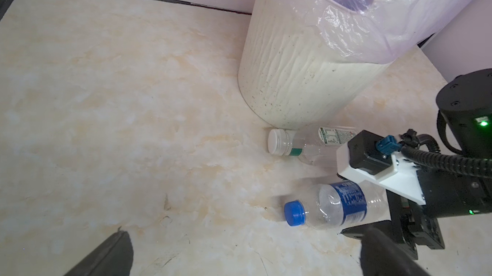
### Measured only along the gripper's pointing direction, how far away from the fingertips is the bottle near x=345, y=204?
Close to 7.3in.

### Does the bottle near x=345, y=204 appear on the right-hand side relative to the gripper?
Yes.

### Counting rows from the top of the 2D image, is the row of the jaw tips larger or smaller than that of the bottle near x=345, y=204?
The row number is larger for the jaw tips.

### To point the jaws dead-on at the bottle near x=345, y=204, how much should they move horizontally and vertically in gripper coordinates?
Move 5.7in to the right and 7.1in down.

